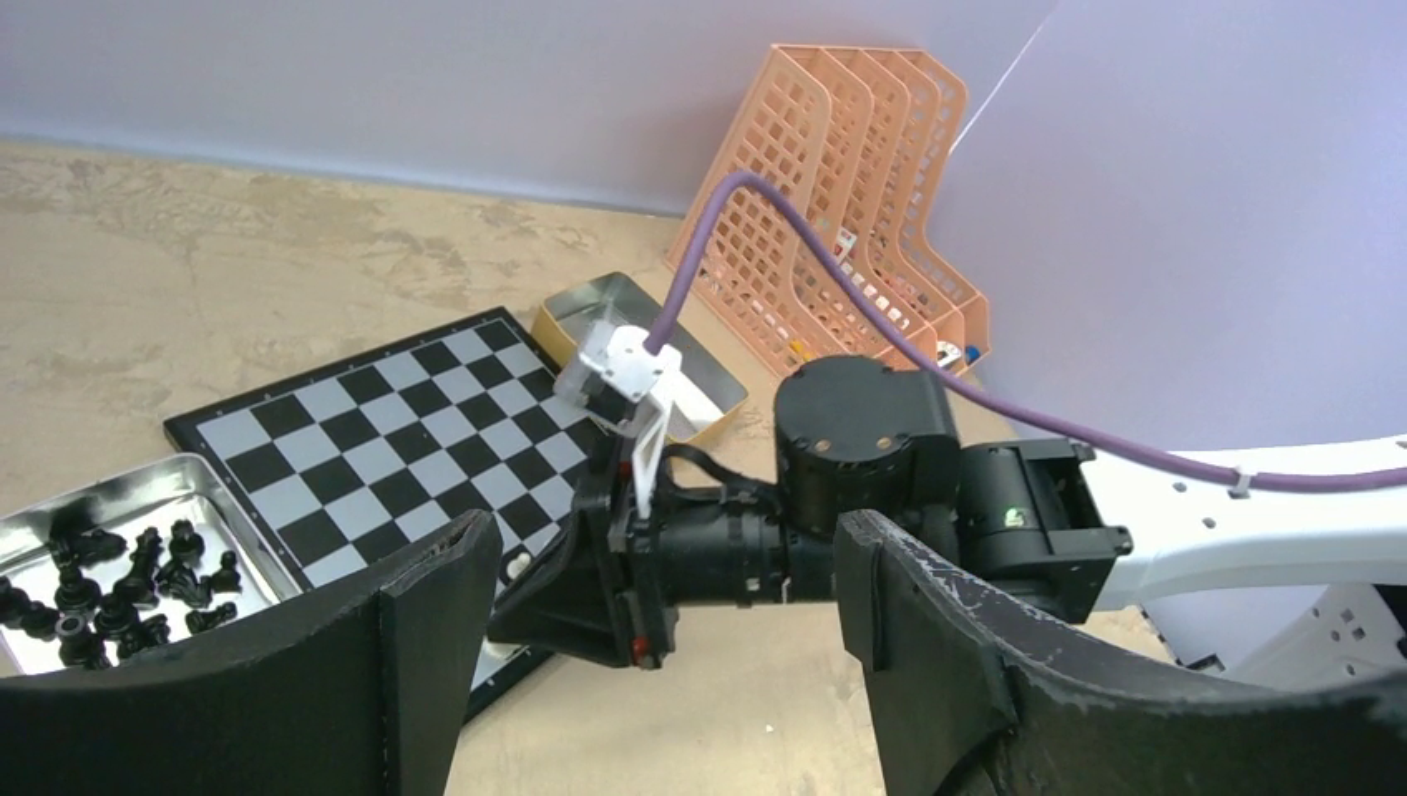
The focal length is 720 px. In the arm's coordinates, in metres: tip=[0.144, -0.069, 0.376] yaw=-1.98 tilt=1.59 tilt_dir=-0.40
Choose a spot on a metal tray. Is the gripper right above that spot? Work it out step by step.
Metal tray: pixel (173, 490)
Going straight down, the gripper lands: below the picture
Gap right in the picture ≈ -0.211 m
Gap up in the picture ≈ 0.187 m
Picture right, in the arm's axes = (cos(yaw), sin(yaw)) = (cos(-1.98), sin(-1.98)) = (-0.398, -0.917)
Picture up, in the arm's axes = (-sin(yaw), cos(yaw)) = (0.917, -0.398)
Move = gap right × picture right + gap up × picture up = -0.211 × (-0.398, -0.917) + 0.187 × (0.917, -0.398) = (0.255, 0.119) m
Goal = tip + move = (0.144, -0.069) + (0.255, 0.119) = (0.399, 0.050) m
Distance to move = √(0.255² + 0.119²) = 0.281 m
Lined up (within 0.02 m)? 0.281 ≥ 0.02, so no
